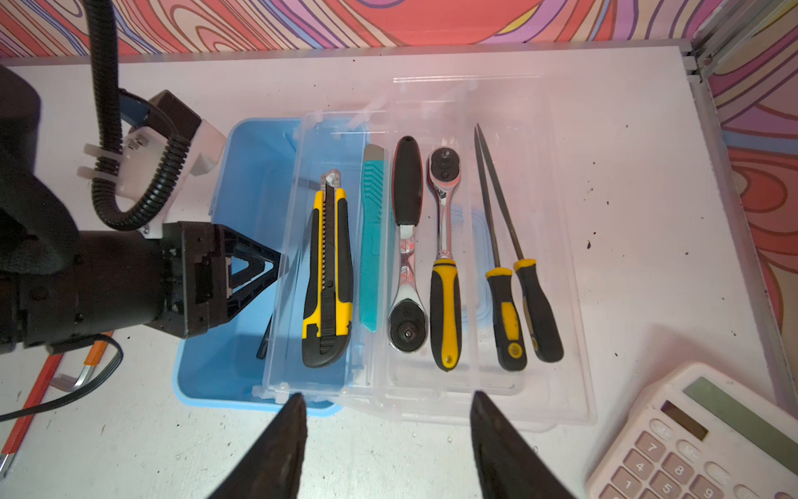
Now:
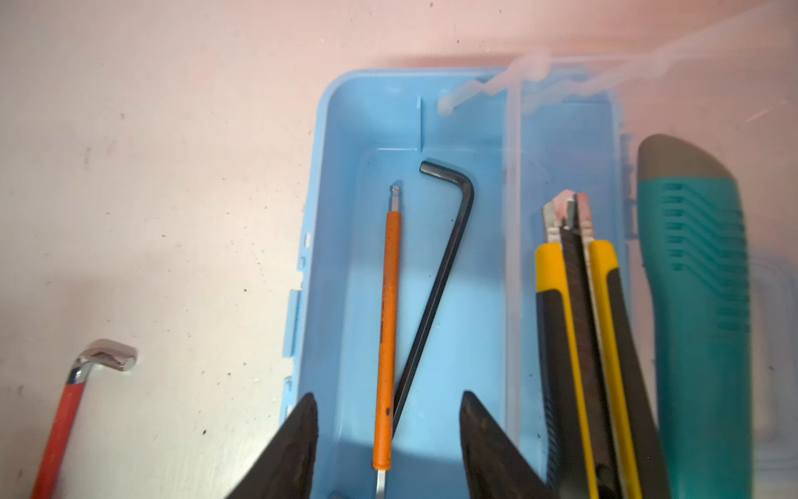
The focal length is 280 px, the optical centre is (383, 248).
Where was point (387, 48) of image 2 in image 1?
[288, 108]
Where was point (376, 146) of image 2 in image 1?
[275, 163]
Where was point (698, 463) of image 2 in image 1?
[366, 273]
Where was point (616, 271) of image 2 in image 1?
[343, 199]
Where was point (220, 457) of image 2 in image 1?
[161, 355]
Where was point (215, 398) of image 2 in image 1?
hidden
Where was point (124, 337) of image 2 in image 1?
hidden
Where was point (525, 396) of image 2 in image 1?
hidden
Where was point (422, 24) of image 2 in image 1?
[309, 95]
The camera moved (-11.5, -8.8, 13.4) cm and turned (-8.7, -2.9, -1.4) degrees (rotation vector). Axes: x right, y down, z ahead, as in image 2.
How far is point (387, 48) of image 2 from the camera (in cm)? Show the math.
Match in image 1: (288, 108)
Lens distortion: small, but non-square pixels can throw off triangulation
Depth by eye: about 24.1 cm
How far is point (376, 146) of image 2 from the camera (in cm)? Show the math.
Match in image 1: (275, 163)
Lens distortion: small
Corrected for the turn = (275, 163) rotated by (8.7, 2.9, 1.4) degrees = (288, 113)
Shift in x = 288 - 376 = -88 px
Pixels from centre = 288 - 383 = -95 px
Depth = (focal length * move right - pixels from centre * move ahead) / shift = (280 * (-11.5) - (-95) * 13.4) / (-88) = (-3220 - (-1273)) / (-88) = -1947 / (-88) = 22.1 cm
